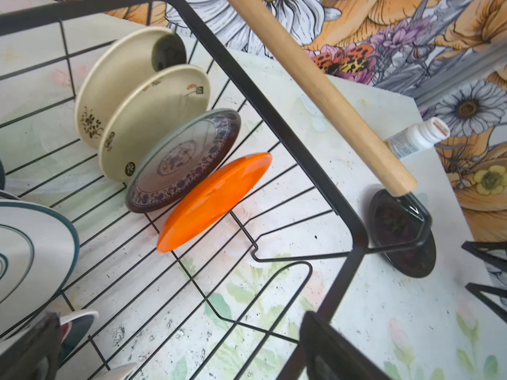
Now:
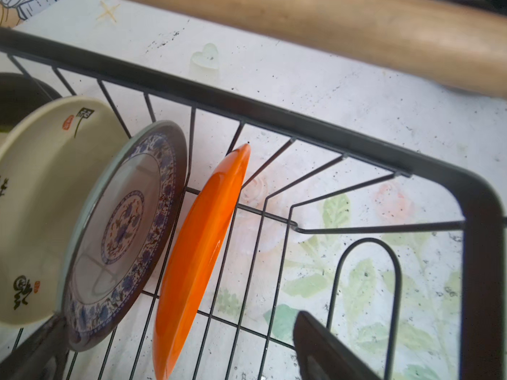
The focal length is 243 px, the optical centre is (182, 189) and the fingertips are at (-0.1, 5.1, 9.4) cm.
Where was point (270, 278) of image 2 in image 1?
[221, 272]
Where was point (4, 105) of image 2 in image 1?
[169, 55]
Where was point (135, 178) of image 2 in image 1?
[201, 136]
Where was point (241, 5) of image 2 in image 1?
[315, 86]
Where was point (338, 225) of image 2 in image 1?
[278, 273]
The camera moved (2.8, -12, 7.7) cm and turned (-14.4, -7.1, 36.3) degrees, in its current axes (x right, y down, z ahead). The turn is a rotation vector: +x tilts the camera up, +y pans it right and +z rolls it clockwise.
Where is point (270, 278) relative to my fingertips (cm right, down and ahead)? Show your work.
In image 1: (221, 272)
Lens distortion: small
Without the rotation = (221, 272) rotated by (14.4, 7.1, -36.3) degrees = (272, 166)
Shift in y = 166 - 278 = -112 px
Pixels from centre = 166 - 189 = -23 px
Depth = (focal length * move down - pixels from centre * move ahead) / shift = (243 * (-12) - (-23) * 7.7) / (-112) = (-2916 - (-177.1)) / (-112) = -2738.9 / (-112) = 24.5 cm
Right of the camera: about 8.9 cm
Down from the camera: about 8.4 cm
From the fingertips = (right, down, depth) - fingertips = (8.9, 8.4, 24.5) - (-0.1, 5.1, 9.4) = (9.0, 3.3, 15.1) cm
Between the fingers? no
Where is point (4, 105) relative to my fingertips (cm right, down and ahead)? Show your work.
In image 1: (169, 55)
Lens distortion: small
Without the rotation = (169, 55) rotated by (14.4, 7.1, -36.3) degrees = (88, 2)
Shift in y = 2 - 105 = -103 px
Pixels from centre = 2 - 189 = -187 px
Depth = (focal length * move down - pixels from centre * move ahead) / shift = (243 * (-12) - (-187) * 7.7) / (-103) = (-2916 - (-1439.9)) / (-103) = -1476.1 / (-103) = 14.3 cm
Right of the camera: about -10.4 cm
Down from the camera: about -4.7 cm
From the fingertips = (right, down, depth) - fingertips = (-10.4, -4.7, 14.3) - (-0.1, 5.1, 9.4) = (-10.3, -9.8, 4.9) cm
Between the fingers? no
